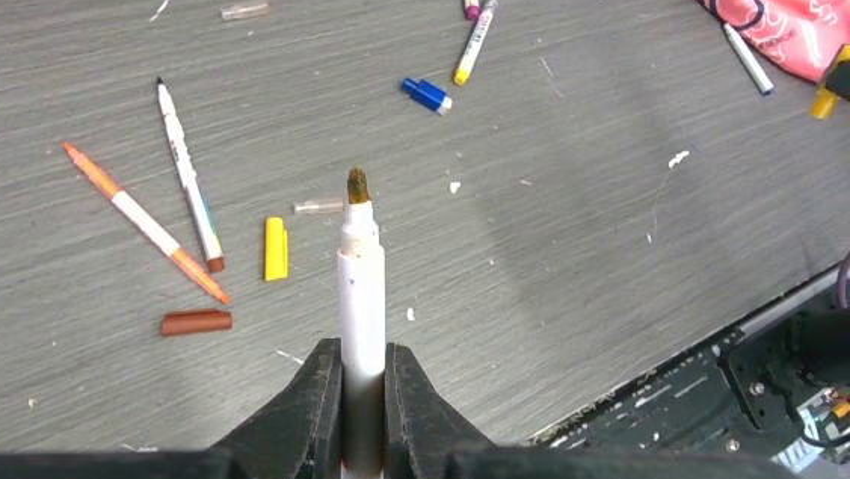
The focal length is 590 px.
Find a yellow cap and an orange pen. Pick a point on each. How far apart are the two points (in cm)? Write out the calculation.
Yellow cap: pixel (278, 239), depth ≈ 38.3 cm
Orange pen: pixel (123, 201), depth ≈ 35.9 cm
Difference across the image ≈ 9.4 cm
Depth difference = 38.3 − 35.9 = 2.4 cm
Straight-line distance = √(difference across the image² + depth difference²) = √(9.4² + 2.4²) = 9.7 cm
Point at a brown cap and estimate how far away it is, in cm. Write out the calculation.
Position in the image: (197, 321)
Opposite edges: (162, 325), (232, 317)
Size in pixels = √((232 − 162)² + (325 − 317)²) = 70 px
Physical size ≈ 4.0 cm
Distance from the camera = focal length × physical size / size in pixels = 590 × 4.0 / 70 = 33.7 cm
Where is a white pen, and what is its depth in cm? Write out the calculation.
Position in the image: (174, 129)
Opposite edges: (158, 79), (218, 271)
Size in pixels = √((218 − 158)² + (271 − 79)²) = 201 px
Physical size ≈ 13.3 cm
Distance from the camera = focal length × physical size / size in pixels = 590 × 13.3 / 201 = 39.0 cm
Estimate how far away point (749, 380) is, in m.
0.49
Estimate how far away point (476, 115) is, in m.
0.47
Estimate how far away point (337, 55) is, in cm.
43.8
